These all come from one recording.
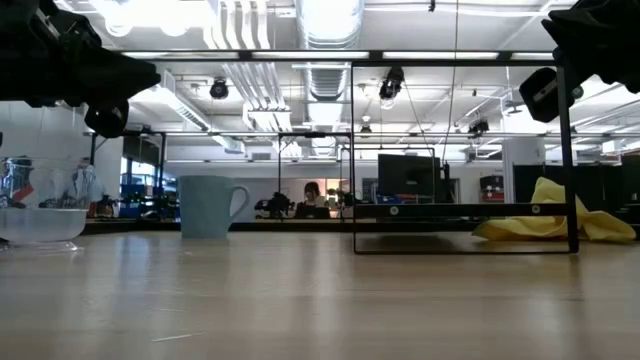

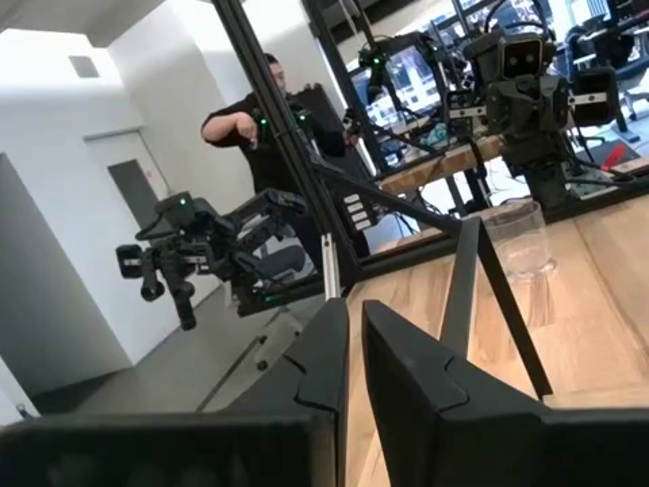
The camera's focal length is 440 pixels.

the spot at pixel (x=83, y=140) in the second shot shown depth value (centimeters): 408
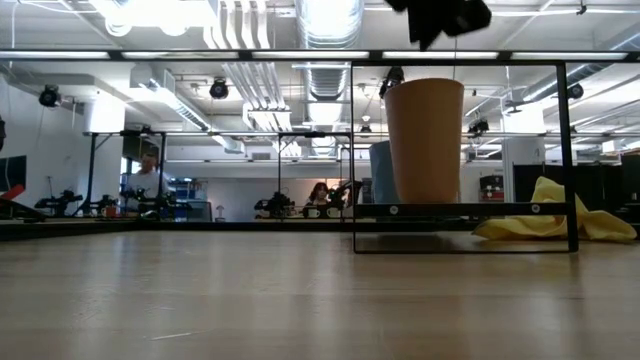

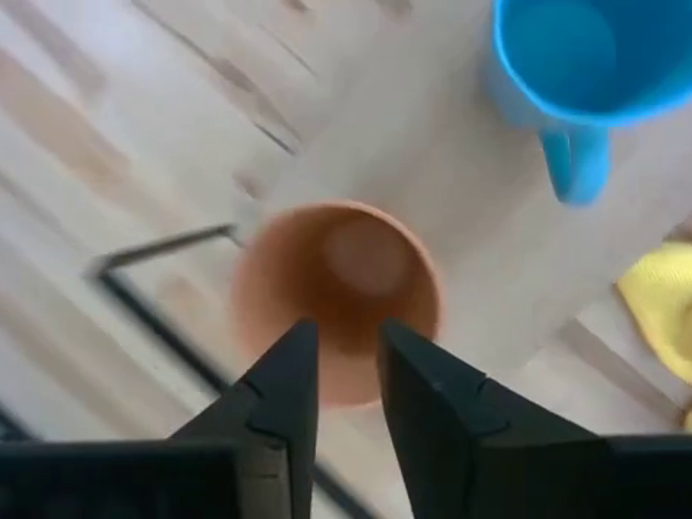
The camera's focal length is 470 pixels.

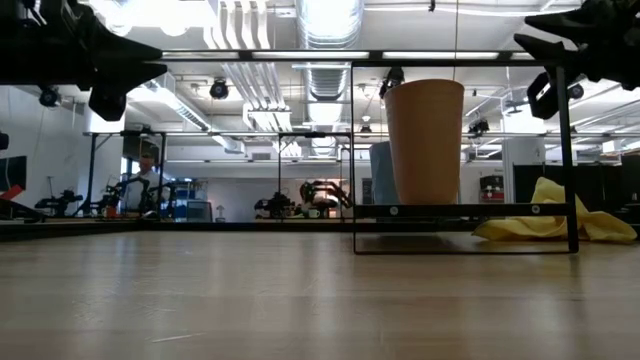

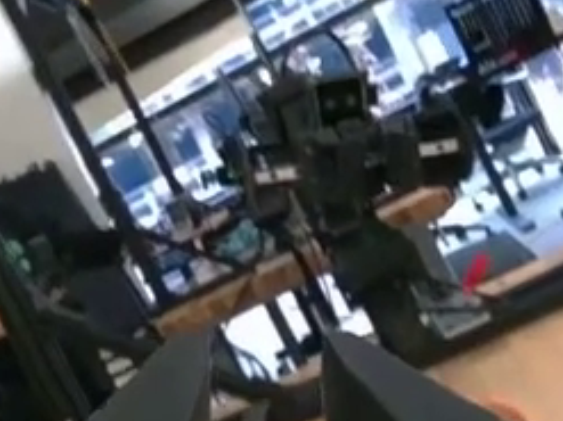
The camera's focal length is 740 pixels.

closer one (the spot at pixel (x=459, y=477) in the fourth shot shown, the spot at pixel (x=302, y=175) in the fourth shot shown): spot at pixel (x=459, y=477) in the fourth shot shown
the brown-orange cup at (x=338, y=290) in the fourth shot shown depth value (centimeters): 28
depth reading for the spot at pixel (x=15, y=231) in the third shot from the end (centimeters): 40
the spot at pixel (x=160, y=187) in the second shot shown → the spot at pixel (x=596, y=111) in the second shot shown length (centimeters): 466
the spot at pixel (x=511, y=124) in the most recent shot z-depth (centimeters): 457
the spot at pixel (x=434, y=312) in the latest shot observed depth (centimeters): 79
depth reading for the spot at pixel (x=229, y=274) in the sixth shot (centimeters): 198
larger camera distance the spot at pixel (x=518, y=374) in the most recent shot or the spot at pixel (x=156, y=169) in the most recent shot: spot at pixel (x=156, y=169) in the most recent shot
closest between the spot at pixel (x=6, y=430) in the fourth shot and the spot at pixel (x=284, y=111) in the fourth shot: spot at pixel (x=284, y=111) in the fourth shot
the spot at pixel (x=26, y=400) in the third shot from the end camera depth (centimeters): 42
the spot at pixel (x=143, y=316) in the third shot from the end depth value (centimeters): 39
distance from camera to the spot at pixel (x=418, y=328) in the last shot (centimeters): 78
